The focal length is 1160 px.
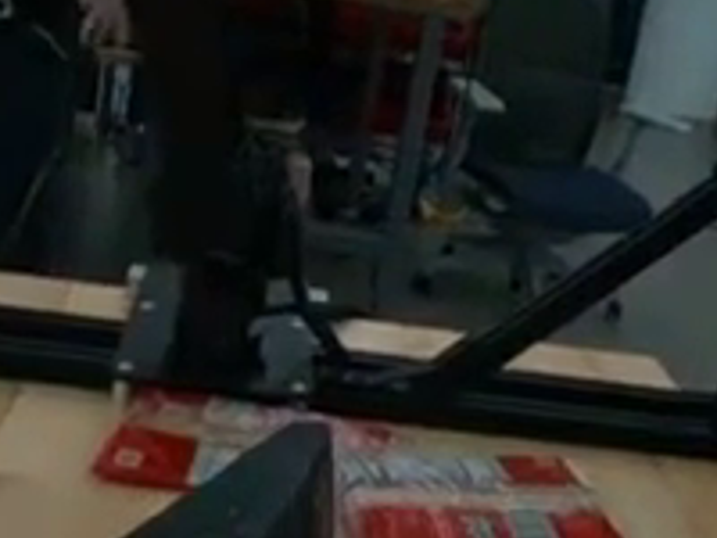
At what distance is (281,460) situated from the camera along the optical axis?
97mm

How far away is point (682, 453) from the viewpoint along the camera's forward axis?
767 mm

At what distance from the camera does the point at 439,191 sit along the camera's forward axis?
3551mm

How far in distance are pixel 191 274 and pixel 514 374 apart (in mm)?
228

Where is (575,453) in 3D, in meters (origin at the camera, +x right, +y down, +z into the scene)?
(0.141, 0.120, 0.742)

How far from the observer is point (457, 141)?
3483 millimetres

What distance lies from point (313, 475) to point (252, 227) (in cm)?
63.3

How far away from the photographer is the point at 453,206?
3551mm

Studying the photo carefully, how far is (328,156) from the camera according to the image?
3350 mm

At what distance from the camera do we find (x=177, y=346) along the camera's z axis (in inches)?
28.94

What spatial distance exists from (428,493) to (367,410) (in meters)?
0.125

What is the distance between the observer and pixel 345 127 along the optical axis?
10.912 feet

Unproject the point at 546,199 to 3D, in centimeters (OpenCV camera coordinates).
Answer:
(54.8, -20.1, 333.2)

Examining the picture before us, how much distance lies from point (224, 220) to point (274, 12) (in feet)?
7.771

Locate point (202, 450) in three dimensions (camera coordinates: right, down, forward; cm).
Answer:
(-8.5, 10.0, 65.2)

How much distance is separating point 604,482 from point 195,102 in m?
0.334

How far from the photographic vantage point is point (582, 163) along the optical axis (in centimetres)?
358.6

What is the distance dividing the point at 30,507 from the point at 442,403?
10.72 inches
